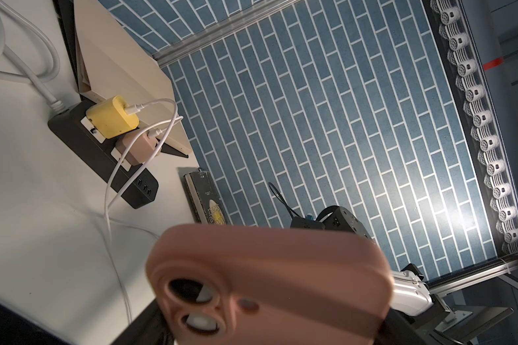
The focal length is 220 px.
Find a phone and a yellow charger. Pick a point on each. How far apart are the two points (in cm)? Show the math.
Phone: pixel (268, 277), depth ≈ 6.0 cm
Yellow charger: pixel (106, 114), depth ≈ 28.5 cm
Offset in the image plane ≈ 22.5 cm
Depth offset = 28.5 - 6.0 = 22.5 cm
Straight-line distance = √(offset in the image plane² + depth offset²) = √(22.5² + 22.5²) = 31.8 cm
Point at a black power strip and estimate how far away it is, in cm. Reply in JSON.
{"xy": [66, 126], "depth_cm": 27.0}
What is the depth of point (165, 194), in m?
0.46
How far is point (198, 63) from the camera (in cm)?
73.0
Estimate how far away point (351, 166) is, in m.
0.74
